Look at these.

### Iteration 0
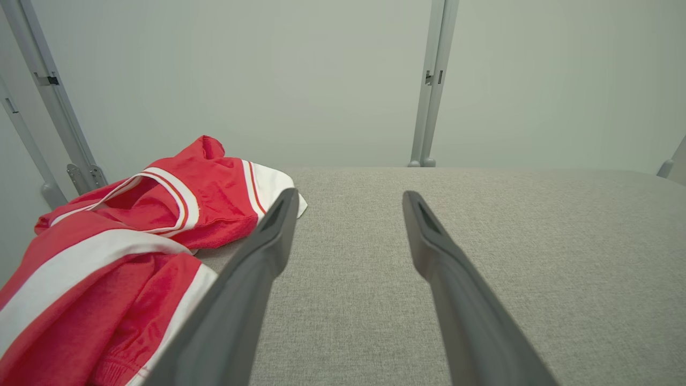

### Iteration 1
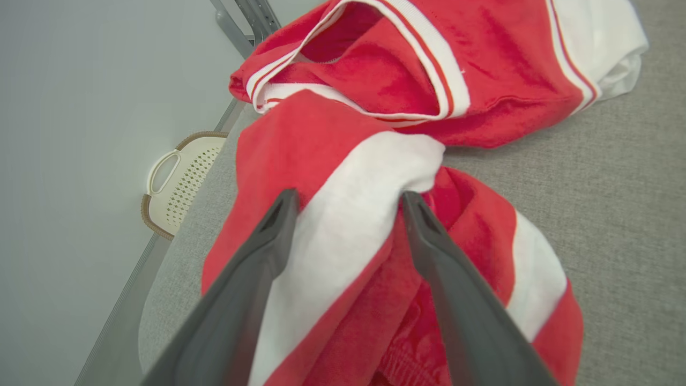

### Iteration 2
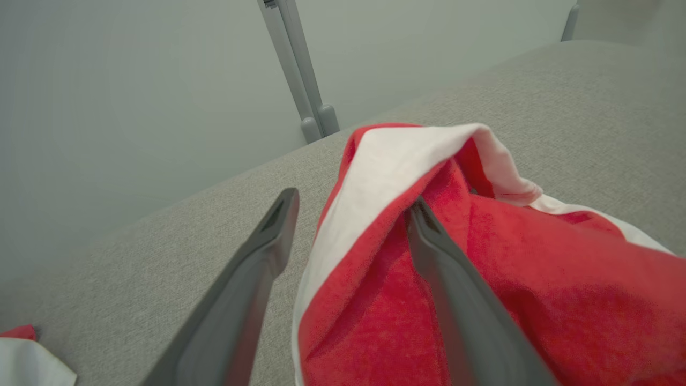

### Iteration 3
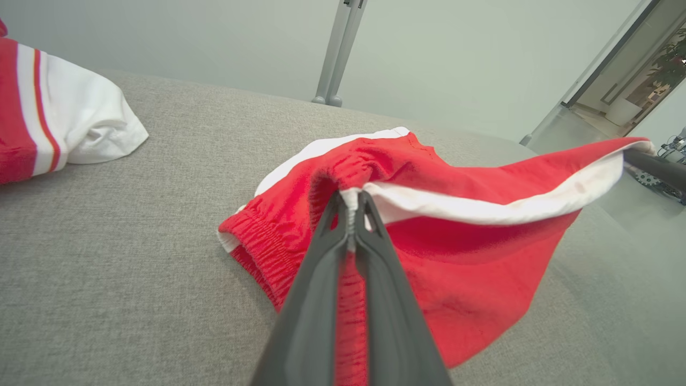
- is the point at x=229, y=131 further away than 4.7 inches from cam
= Yes
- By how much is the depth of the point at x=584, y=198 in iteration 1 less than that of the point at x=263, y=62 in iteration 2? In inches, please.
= 14.4
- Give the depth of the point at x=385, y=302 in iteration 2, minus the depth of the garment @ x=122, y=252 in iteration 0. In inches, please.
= -3.5
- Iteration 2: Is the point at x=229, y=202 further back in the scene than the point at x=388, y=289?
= Yes
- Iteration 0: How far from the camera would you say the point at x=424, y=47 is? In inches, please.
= 25.1
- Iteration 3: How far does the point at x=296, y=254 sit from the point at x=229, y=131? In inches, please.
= 6.6
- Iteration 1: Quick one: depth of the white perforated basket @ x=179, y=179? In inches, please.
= 23.7
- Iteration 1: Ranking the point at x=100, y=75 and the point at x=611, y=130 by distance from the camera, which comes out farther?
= point at x=100, y=75
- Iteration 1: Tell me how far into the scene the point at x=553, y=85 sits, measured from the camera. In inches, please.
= 4.6
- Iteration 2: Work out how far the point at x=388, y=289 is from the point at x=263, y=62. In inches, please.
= 20.4
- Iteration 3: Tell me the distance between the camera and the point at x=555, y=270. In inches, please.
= 10.7
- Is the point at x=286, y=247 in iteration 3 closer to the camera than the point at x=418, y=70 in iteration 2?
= Yes
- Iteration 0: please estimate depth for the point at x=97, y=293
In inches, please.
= 6.2
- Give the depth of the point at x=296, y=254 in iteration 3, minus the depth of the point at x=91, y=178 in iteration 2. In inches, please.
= -12.3
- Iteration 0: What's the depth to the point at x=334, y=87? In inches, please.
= 26.4
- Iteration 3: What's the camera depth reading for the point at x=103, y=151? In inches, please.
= 7.2
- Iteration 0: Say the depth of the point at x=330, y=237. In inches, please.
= 11.4
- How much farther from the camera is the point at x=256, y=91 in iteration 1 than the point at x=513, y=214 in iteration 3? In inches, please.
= 1.3
